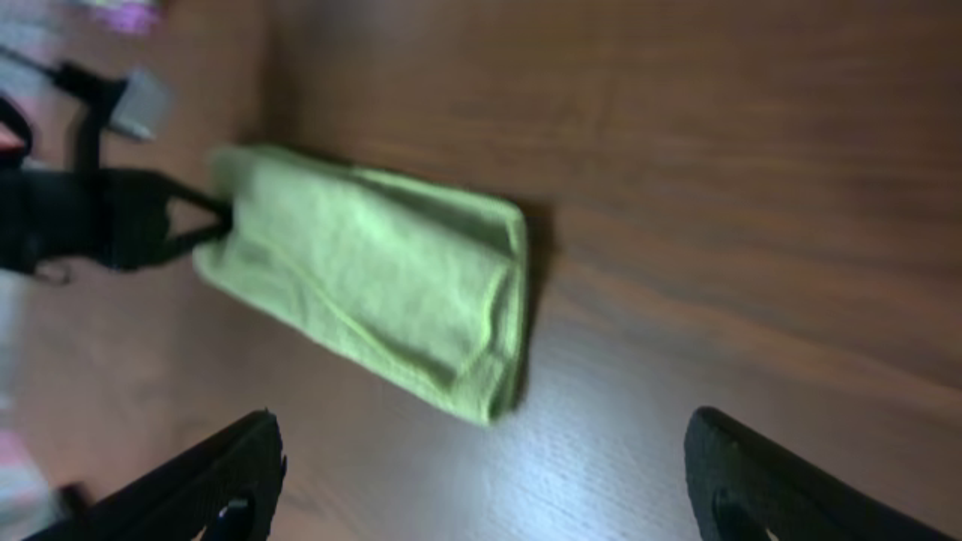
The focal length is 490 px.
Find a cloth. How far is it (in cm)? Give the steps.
Pixel: (376, 256)
Edges: (345, 355), (390, 173)
Size in pixels = √((390 − 345)² + (355 − 173)²) = 187 px
Actual size ≈ 12.0 cm
Distance = focal length × actual size ÷ size in pixels = 490 × 12.0 ÷ 187 = 31.4 cm
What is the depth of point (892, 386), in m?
0.164
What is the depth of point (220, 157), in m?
0.391
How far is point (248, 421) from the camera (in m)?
0.086
